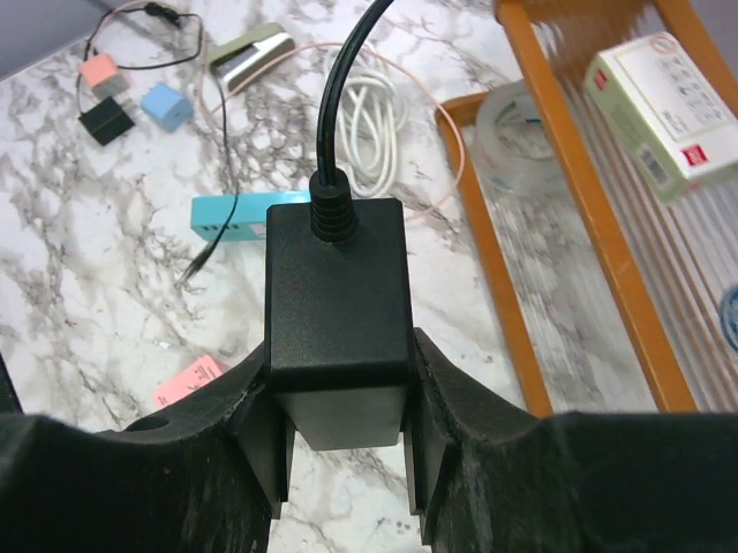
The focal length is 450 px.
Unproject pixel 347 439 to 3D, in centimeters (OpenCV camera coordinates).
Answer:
(-0.8, 4.9, 13.9)

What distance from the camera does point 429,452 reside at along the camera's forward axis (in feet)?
0.304

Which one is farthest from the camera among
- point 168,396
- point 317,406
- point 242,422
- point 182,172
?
point 182,172

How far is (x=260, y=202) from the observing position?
1.489 ft

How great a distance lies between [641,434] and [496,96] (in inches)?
18.88

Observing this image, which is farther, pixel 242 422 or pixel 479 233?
pixel 479 233

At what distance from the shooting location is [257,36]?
55.0 cm

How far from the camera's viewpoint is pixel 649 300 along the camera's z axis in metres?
0.288

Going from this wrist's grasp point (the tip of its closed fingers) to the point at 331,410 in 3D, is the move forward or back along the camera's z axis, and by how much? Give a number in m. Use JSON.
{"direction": "back", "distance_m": 0.042}

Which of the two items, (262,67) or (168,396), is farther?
(262,67)

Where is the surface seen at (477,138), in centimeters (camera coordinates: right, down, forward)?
(10.6, -14.3, 45.6)

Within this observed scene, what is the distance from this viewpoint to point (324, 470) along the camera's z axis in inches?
16.43

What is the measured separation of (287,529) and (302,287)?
0.386 meters

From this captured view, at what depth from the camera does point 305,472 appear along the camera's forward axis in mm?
418

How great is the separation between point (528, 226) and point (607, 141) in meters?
0.152

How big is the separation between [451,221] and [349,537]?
32.2 centimetres

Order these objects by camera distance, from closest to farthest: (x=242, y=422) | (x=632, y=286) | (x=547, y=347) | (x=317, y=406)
(x=242, y=422), (x=317, y=406), (x=632, y=286), (x=547, y=347)

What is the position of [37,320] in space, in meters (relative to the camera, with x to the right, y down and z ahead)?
(-0.363, 0.045, 0.484)

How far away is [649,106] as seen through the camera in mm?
298

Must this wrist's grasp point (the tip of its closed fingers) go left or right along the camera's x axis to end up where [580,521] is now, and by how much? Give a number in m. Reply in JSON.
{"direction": "right", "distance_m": 0.022}

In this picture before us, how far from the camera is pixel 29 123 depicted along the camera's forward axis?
22.37 inches

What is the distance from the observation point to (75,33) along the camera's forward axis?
2.103ft

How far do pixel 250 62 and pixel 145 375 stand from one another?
0.375 m

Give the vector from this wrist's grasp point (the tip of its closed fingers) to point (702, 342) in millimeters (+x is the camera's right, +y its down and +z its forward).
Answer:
(216, 21, 135)

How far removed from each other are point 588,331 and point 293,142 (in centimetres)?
38.2

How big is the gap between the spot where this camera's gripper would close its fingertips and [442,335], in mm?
311

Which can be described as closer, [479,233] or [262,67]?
[479,233]
